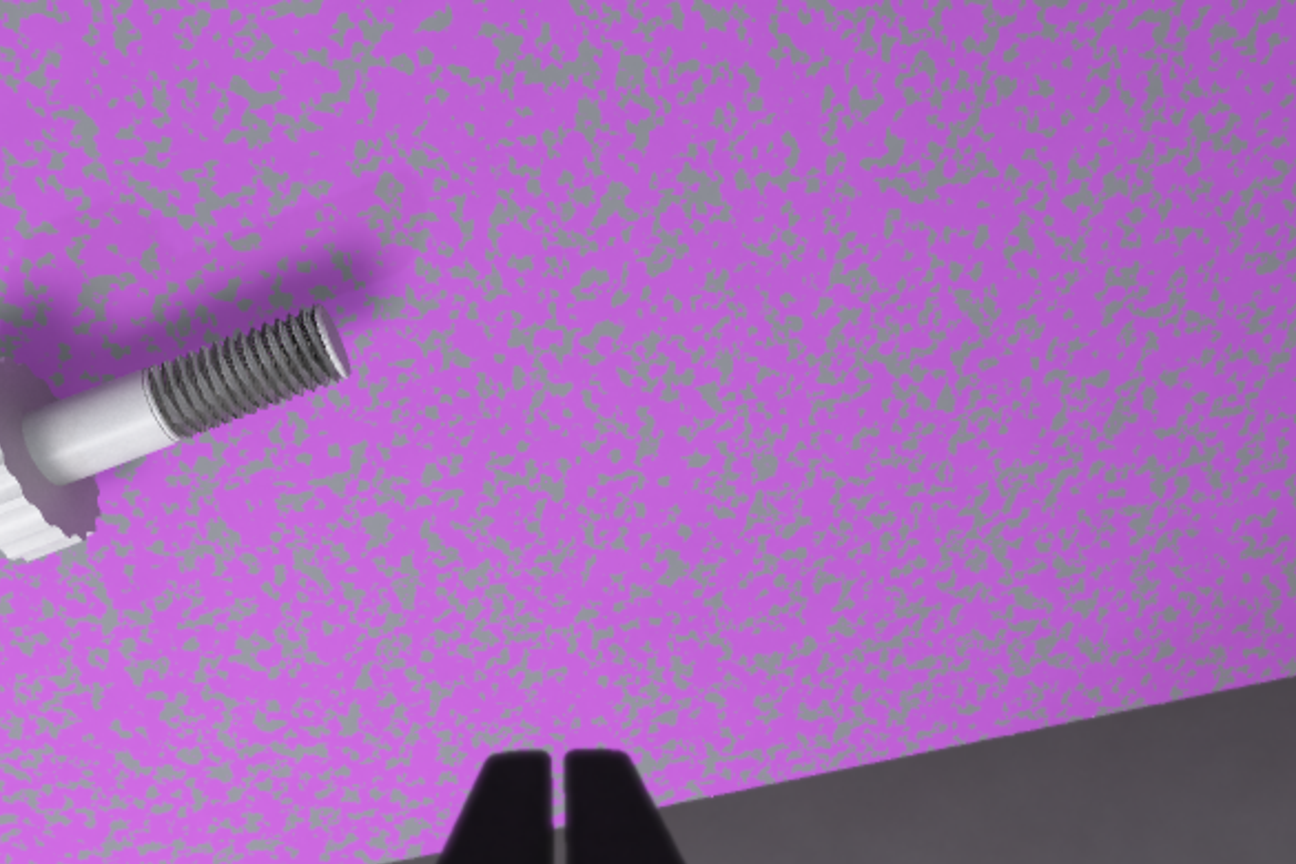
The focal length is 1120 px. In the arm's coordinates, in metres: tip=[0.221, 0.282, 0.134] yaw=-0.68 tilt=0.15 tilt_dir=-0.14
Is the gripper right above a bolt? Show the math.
Bolt: at (47, 448)
Where the gripper would land: (435, 230)
Gap right in the image: about -0.096 m
Gap up in the image: about -0.040 m
Image right, in the arm's axes = (cos(yaw), sin(yaw)) = (cos(-0.68), sin(-0.68)) = (0.778, -0.629)
Image up, in the arm's axes = (-sin(yaw), cos(yaw)) = (0.629, 0.778)
Move = gap right * image right + gap up * image up = -0.096 * (0.778, -0.629) + (-0.040) * (0.629, 0.778) = (-0.100, 0.029) m
New position = tip + move = (0.221, 0.282) + (-0.100, 0.029) = (0.121, 0.311) m
Length of the move = sqrt((-0.100)^2 + 0.029^2) = 0.104 m
Lined up (within 0.02 m)? 0.104 >= 0.02, so no
